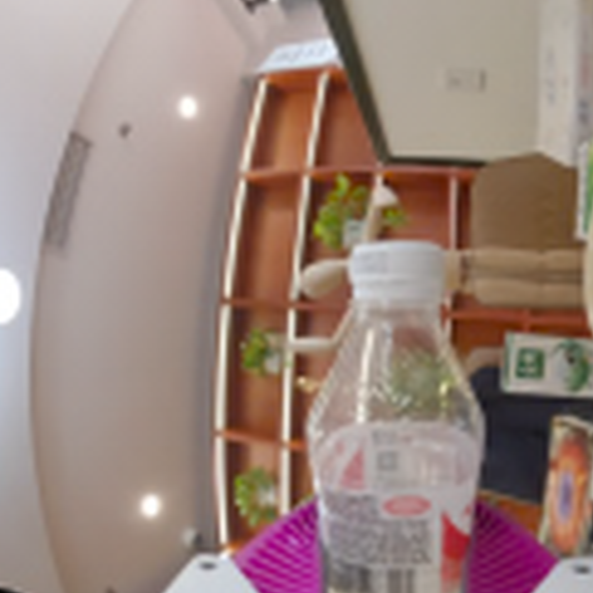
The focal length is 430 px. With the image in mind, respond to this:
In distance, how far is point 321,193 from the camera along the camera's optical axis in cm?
262.2

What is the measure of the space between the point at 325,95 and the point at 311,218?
0.901m

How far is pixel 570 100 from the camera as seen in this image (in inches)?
12.09

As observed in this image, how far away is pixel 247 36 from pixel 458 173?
1832 mm

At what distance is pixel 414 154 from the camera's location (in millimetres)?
1257

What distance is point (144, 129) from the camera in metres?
2.008

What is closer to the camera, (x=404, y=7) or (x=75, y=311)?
(x=404, y=7)

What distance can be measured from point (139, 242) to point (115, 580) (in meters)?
1.748

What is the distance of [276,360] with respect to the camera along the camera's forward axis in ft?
8.160

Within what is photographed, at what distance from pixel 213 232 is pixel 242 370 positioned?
2.906ft

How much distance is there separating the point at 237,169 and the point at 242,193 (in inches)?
12.19

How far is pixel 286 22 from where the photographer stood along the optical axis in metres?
2.754

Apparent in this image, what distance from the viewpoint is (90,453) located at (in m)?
1.741

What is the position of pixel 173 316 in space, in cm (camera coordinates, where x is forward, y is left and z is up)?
(237.2, 70.4, -9.9)

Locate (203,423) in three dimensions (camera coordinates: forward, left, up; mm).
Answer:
(2632, 624, -792)

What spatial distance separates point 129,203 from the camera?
78.34 inches

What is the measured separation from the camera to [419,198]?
243.2cm

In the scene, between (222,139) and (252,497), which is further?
(222,139)

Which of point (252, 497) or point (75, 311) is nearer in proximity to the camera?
point (75, 311)

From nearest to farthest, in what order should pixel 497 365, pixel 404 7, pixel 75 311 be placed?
pixel 404 7 → pixel 497 365 → pixel 75 311

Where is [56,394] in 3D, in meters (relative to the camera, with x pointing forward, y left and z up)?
(1.586, 1.059, -0.381)

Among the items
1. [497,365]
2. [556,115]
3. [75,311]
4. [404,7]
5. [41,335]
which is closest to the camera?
[556,115]

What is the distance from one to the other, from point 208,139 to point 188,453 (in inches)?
75.25
